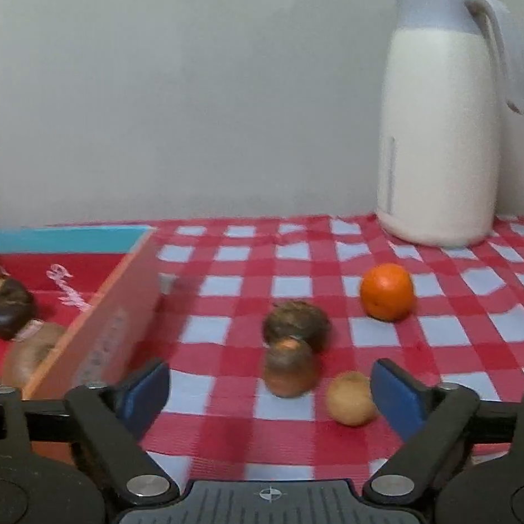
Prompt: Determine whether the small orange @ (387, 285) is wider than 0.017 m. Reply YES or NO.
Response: YES.

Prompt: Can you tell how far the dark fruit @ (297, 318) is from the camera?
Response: 0.247 m.

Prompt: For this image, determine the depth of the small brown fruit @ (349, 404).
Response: 0.188 m.

